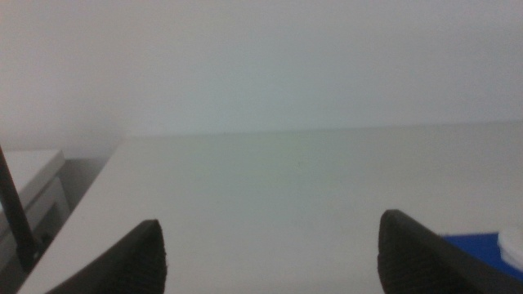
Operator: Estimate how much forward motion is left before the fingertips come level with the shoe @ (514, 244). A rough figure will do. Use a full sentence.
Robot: Ignoring sideways offset, the shoe @ (514, 244) is ahead of the fingertips along the approach axis by 210 mm.
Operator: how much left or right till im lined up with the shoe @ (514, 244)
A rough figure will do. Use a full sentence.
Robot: Measured sideways from the fingers, the position of the shoe @ (514, 244) is 249 mm right.
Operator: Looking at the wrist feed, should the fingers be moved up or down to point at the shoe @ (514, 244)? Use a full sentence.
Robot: To point straight at the shoe @ (514, 244), the robot's hand shifts in its camera picture down.
